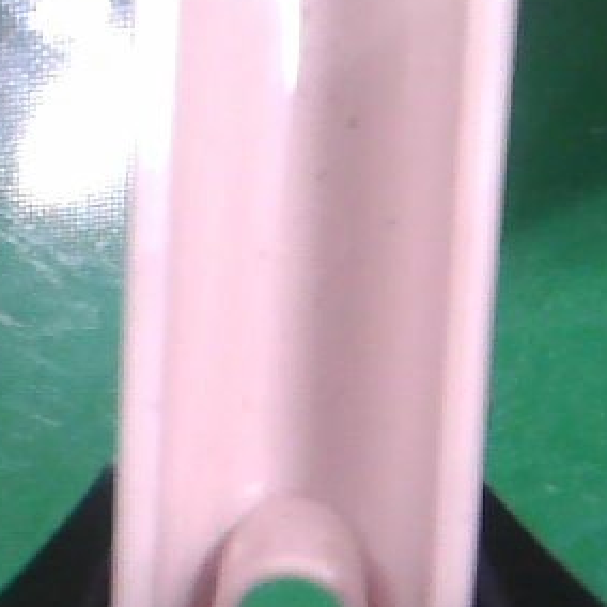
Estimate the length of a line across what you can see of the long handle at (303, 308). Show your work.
Actual size ≈ 3.6 cm
Endpoints: (128, 303), (489, 315)
Size in the image = √((489 - 128)² + (315 - 303)²) = 361 px
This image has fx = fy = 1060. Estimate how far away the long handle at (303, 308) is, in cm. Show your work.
Depth = focal length × actual size / size in the image = 1060 × 3.6 / 361 = 10.6 cm
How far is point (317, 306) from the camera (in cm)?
11.4
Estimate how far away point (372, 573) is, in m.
0.091
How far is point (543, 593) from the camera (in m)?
0.088
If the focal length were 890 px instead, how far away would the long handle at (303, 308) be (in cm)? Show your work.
Depth = focal length × actual size / size in the image = 890 × 3.6 / 361 = 8.9 cm
